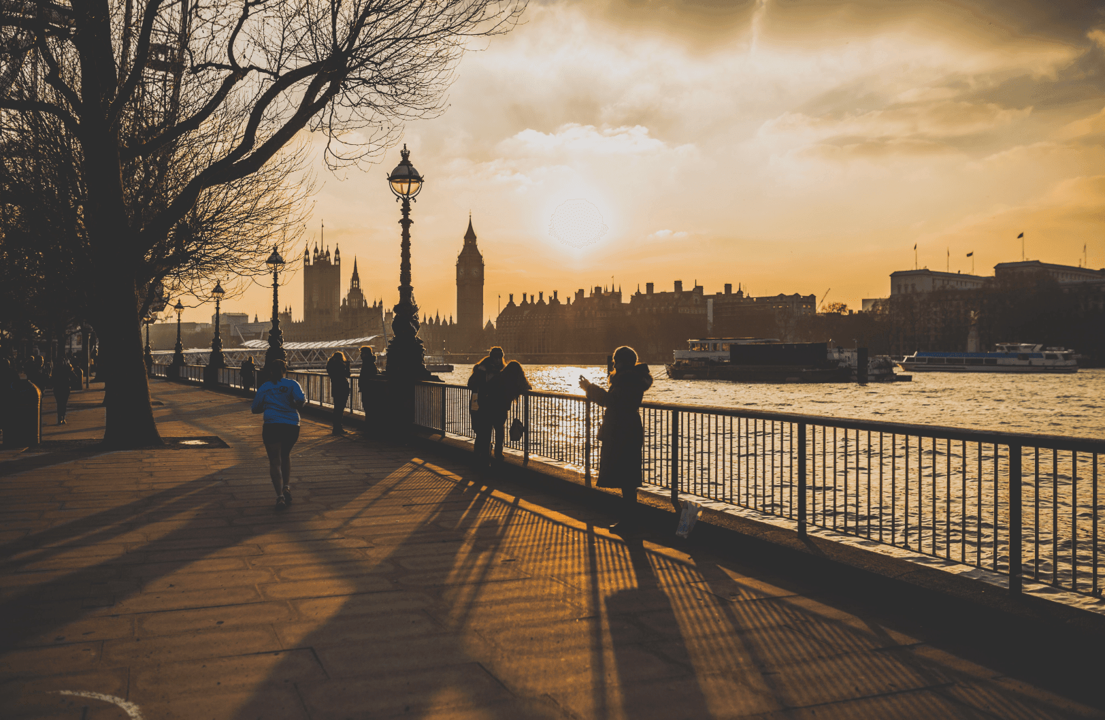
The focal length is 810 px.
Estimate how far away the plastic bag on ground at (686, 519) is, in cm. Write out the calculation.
Endpoints: (694, 501), (683, 538)
Real size ~ 35.9 cm
Size in pixels = sqrt((694 - 683)**2 + (538 - 501)**2) = 39 px
Depth = focal length * real size / size in pixels = 810 * 35.9 / 39 = 745.6 cm
